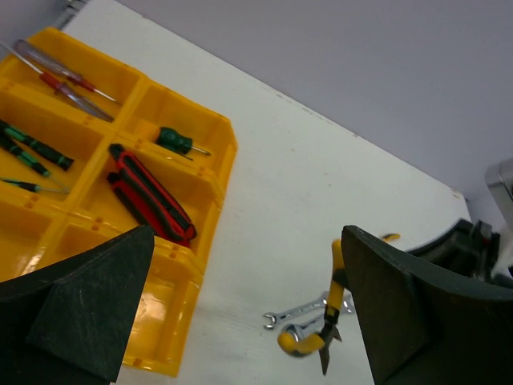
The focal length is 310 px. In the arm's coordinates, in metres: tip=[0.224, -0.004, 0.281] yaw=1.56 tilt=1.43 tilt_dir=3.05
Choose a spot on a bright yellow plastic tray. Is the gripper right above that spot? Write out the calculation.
Bright yellow plastic tray: pixel (46, 228)
Spot straight below the gripper: (136, 318)
Offset right in the picture ≈ -0.114 m
Offset up in the picture ≈ 0.073 m
Picture right, in the arm's axes = (cos(yaw), sin(yaw)) = (cos(1.56), sin(1.56)) = (0.011, 1.000)
Picture up, in the arm's axes = (-sin(yaw), cos(yaw)) = (-1.000, 0.011)
Move = offset right × picture right + offset up × picture up = -0.114 × (0.011, 1.000) + 0.073 × (-1.000, 0.011) = (-0.074, -0.113) m
Target = tip + move = (0.224, -0.004) + (-0.074, -0.113) = (0.150, -0.117) m
Distance to move = √((-0.074)² + (-0.113)²) = 0.135 m
Lined up (within 0.02 m)? 0.135 ≥ 0.02, so no
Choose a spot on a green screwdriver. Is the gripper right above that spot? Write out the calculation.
Green screwdriver: pixel (170, 139)
Spot straight below the gripper: (136, 318)
Offset right in the picture ≈ -0.001 m
Offset up in the picture ≈ 0.257 m
Picture right, in the arm's axes = (cos(yaw), sin(yaw)) = (cos(1.56), sin(1.56)) = (0.011, 1.000)
Picture up, in the arm's axes = (-sin(yaw), cos(yaw)) = (-1.000, 0.011)
Move = offset right × picture right + offset up × picture up = -0.001 × (0.011, 1.000) + 0.257 × (-1.000, 0.011) = (-0.257, 0.002) m
Target = tip + move = (0.224, -0.004) + (-0.257, 0.002) = (-0.033, -0.002) m
Distance to move = √((-0.257)² + 0.002²) = 0.257 m
Lined up (within 0.02 m)? 0.257 ≥ 0.02, so no
